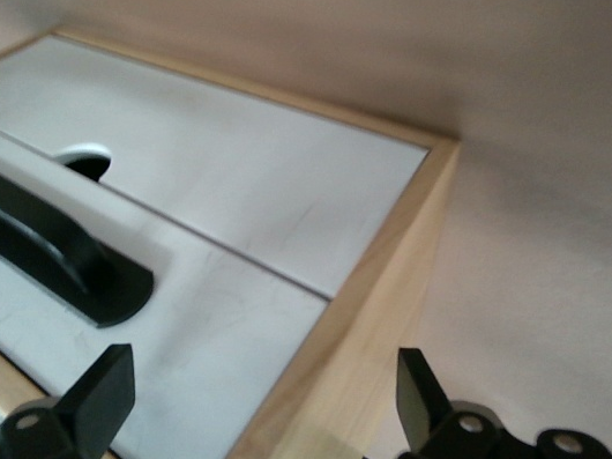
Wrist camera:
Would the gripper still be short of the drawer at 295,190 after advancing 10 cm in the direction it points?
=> no
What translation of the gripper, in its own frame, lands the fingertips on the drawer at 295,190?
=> right by 0.9 cm; up by 5.4 cm; forward by 5.9 cm
